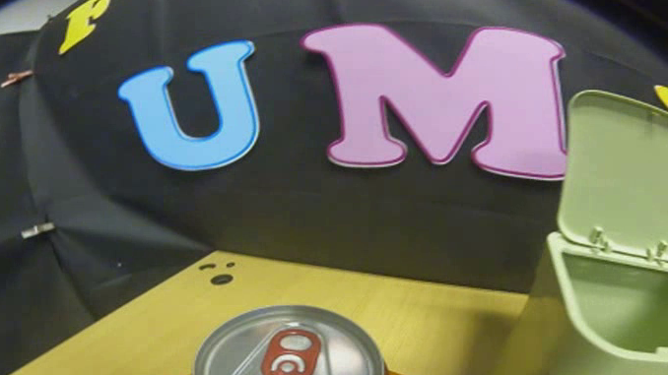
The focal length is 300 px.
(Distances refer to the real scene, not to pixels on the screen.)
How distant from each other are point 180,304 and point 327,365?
0.565 metres

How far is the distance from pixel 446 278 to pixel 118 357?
691 millimetres

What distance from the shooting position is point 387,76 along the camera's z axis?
0.389m

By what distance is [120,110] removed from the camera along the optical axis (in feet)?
1.636

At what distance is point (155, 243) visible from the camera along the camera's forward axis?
71.8cm

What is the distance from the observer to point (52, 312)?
0.480 meters

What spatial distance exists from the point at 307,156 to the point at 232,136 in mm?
148

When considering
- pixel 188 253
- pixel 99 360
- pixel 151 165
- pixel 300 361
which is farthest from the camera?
pixel 188 253

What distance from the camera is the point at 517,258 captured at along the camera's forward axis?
1.512 ft

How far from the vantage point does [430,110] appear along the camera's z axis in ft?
1.299

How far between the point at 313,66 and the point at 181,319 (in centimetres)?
56.9

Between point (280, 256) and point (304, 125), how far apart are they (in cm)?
38.9

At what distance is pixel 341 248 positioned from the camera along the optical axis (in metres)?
0.608

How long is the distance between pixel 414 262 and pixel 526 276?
0.252m

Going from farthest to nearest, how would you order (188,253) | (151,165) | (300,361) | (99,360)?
1. (188,253)
2. (151,165)
3. (99,360)
4. (300,361)

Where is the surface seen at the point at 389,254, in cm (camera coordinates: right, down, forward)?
(11.1, 14.4, 57.0)

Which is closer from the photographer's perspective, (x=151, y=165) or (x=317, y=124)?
(x=317, y=124)

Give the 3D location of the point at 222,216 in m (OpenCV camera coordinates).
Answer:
(-0.256, 0.067, 0.654)

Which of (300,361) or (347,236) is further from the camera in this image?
(347,236)

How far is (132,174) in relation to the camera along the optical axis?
1.952ft

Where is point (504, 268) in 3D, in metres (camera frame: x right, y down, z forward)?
(0.341, 0.144, 0.489)

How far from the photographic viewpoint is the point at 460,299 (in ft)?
1.805

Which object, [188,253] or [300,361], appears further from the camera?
[188,253]
